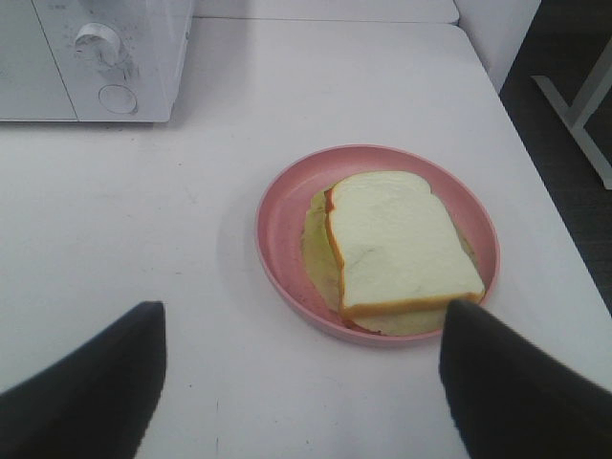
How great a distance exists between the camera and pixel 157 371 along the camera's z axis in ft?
0.36

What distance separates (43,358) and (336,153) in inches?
11.95

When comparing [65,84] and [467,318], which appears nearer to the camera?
[467,318]

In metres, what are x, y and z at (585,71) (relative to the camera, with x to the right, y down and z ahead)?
(1.107, -0.554, 1.913)

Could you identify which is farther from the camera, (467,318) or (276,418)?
(276,418)

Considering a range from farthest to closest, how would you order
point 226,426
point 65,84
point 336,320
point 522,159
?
point 522,159, point 65,84, point 336,320, point 226,426

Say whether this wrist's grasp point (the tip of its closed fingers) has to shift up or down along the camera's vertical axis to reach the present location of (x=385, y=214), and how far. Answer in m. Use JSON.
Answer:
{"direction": "up", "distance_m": 0.028}

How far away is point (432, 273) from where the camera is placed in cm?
36.0

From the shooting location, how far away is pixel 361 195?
0.41 metres

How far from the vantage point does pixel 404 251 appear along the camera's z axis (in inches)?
14.63

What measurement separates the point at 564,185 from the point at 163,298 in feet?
4.73

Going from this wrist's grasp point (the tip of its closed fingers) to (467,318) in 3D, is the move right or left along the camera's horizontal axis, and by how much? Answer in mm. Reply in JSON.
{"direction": "right", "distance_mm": 35}

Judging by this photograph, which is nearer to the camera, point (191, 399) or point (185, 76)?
point (191, 399)

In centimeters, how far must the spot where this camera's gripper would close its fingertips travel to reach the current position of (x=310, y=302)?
27.1

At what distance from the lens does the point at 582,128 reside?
5.373 feet

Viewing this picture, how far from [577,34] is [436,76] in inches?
74.02

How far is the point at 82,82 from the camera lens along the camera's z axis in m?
0.47

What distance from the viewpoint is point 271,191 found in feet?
1.43

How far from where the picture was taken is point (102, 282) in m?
0.40

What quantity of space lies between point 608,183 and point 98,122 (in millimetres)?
1508

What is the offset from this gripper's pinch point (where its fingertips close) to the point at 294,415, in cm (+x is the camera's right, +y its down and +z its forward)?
(-0.9, 11.3, 21.9)

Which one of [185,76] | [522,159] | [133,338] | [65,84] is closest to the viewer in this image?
[133,338]

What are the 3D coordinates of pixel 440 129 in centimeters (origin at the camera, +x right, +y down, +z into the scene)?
(15.4, -9.4, 55.1)

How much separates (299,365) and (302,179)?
18.0 centimetres

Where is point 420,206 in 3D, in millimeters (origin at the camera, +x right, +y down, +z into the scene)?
(96, -4, 404)

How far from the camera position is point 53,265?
0.41 meters

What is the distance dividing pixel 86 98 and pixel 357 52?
0.35 meters
